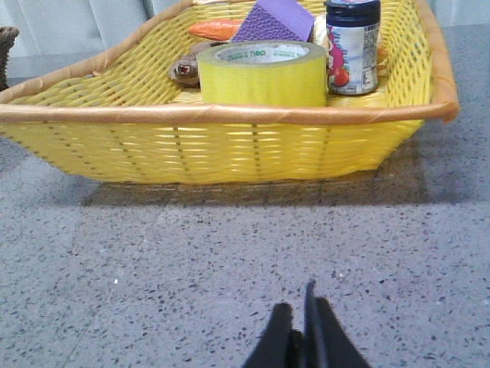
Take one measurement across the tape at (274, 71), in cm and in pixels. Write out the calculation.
Actual span ≈ 10.4 cm
Opposite edges: (199, 73), (325, 73)
Apparent span = 325 - 199 = 126 px
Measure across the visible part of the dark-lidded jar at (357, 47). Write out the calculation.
Actual span ≈ 4.2 cm
Opposite edges: (329, 47), (376, 47)
Apparent span = 376 - 329 = 47 px
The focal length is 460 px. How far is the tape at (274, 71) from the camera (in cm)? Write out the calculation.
Depth = focal length × actual span / apparent span = 460 × 10.4 / 126 = 38.0 cm
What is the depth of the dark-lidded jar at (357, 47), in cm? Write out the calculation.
Depth = focal length × actual span / apparent span = 460 × 4.2 / 47 = 41.1 cm
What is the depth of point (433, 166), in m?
0.315
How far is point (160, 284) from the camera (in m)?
0.233
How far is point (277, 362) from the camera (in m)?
0.084
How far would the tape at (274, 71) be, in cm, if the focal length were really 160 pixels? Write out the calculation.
Depth = focal length × actual span / apparent span = 160 × 10.4 / 126 = 13.2 cm
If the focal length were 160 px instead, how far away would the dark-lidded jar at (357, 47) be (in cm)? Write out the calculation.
Depth = focal length × actual span / apparent span = 160 × 4.2 / 47 = 14.3 cm
